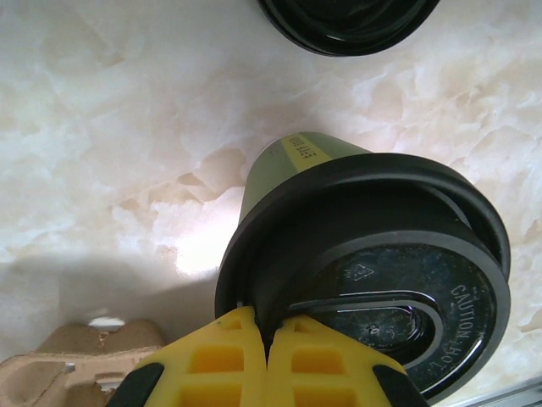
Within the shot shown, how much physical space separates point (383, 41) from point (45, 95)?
0.532 feet

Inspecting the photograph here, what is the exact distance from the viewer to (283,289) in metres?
0.08

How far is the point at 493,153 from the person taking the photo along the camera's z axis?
0.708ft

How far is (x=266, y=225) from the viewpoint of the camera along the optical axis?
0.09 m

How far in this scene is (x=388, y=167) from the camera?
8.3 cm

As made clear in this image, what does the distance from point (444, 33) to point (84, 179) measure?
0.21 m

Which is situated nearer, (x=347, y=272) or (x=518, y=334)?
(x=347, y=272)

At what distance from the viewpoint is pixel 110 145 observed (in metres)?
0.18

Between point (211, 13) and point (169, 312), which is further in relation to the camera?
point (169, 312)

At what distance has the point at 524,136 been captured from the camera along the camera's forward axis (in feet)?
0.70

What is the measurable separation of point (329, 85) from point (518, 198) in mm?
164

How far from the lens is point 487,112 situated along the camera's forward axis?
0.20 m

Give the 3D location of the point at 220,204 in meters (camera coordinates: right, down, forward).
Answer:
(-0.027, -0.001, 0.199)

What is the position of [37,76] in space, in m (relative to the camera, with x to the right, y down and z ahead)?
(-0.110, -0.062, 0.159)

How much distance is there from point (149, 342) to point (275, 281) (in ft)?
0.49

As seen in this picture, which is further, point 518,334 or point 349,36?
point 518,334

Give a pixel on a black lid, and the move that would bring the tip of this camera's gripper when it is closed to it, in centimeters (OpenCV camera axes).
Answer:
(381, 280), offset (2.9, -1.5, -0.7)

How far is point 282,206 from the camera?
0.271 feet
